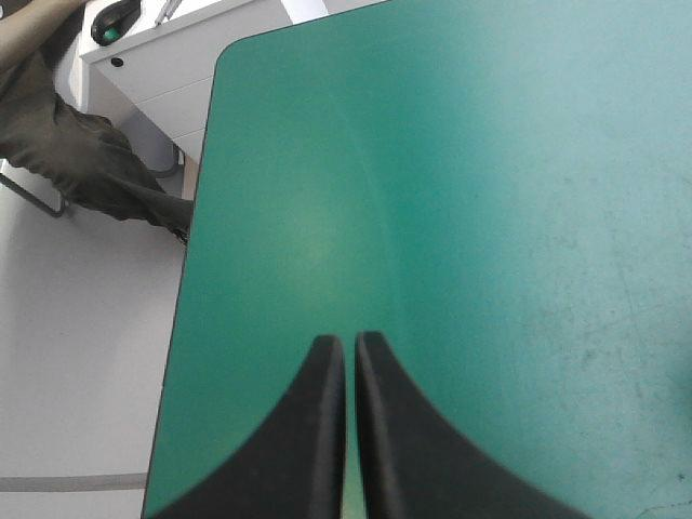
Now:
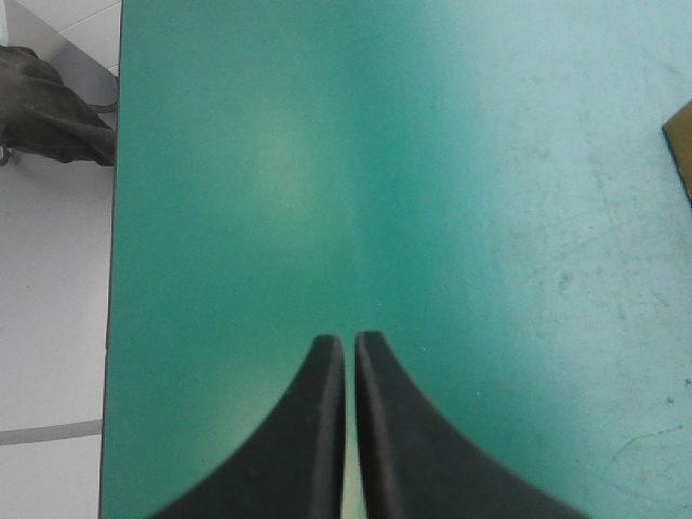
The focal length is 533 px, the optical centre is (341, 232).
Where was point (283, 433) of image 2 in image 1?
on the gripper
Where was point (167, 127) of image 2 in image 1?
[239, 194]
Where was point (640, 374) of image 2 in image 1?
[655, 450]
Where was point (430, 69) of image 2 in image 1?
[474, 164]
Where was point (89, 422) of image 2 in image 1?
[102, 477]
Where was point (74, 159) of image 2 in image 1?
[129, 217]
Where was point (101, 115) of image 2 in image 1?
[158, 179]
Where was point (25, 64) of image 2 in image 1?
[102, 131]
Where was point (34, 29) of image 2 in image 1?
[110, 100]
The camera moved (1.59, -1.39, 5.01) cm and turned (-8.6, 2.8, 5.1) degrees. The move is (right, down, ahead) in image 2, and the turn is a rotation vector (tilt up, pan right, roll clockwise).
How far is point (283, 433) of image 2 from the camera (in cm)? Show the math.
In image 1: it moves with the camera, so can't triangulate
Depth by eye ≈ 7.8 cm
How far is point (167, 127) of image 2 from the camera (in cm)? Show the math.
In image 1: (239, 194)
Lens distortion: small
With the camera's turn undone = (239, 194) rotated by (8.6, -2.8, -5.1) degrees = (203, 122)
Disparity in x = 203 - 167 = 36 px
Pixels from centre = 203 - 341 = -138 px
Depth = (focal length * move right - pixels from centre * move ahead) / disparity = (533 * 1.59 - (-138) * 5.01) / 36 = (847.47 - (-691.38)) / 36 = 1538.85 / 36 = 42.7 cm
